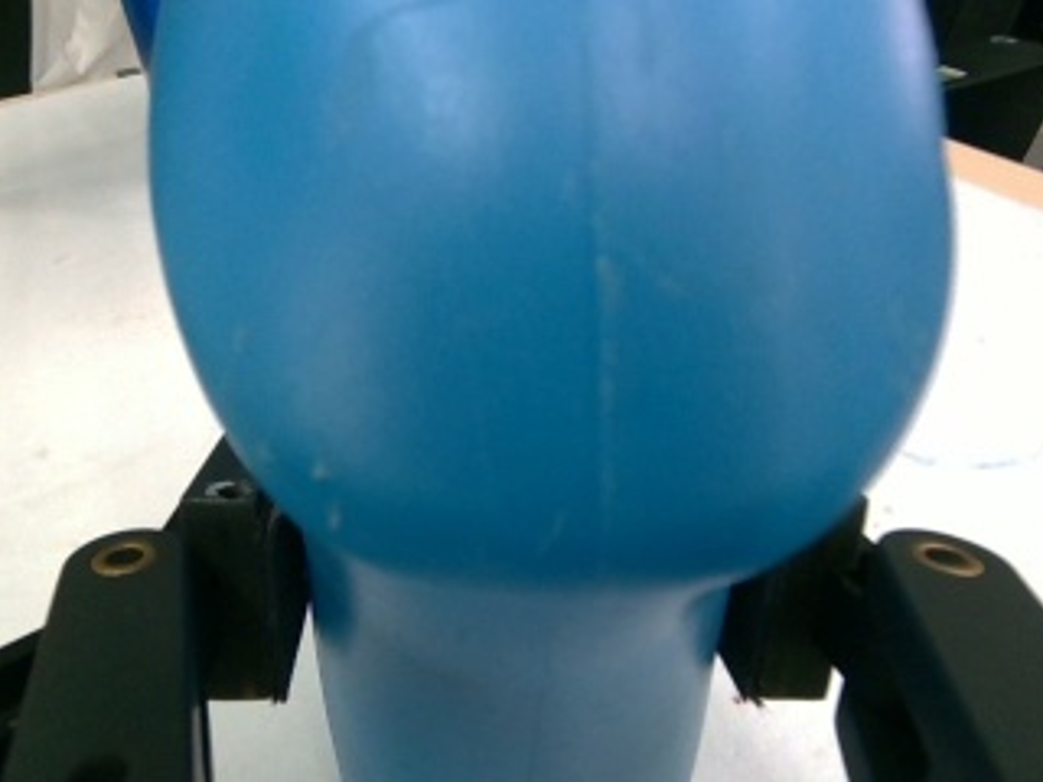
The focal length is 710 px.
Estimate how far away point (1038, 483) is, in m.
0.224
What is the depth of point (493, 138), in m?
0.041
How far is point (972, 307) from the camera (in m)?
0.294
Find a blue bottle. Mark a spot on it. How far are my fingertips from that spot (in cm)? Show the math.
Where the fingertips would meet: at (478, 431), depth: about 11.2 cm
Blue bottle: at (555, 242), depth: about 4.2 cm
Ahead = object depth - fingertip depth = 4.2 - 11.2 = -7.0 cm
Right of the fingertips: about -0.1 cm
Down from the fingertips: about -1.5 cm
Straight-line distance = sqrt(ahead^2 + right^2 + down^2) = sqrt((-7.0)^2 + (-0.1)^2 + (-1.5)^2) = 7.2 cm
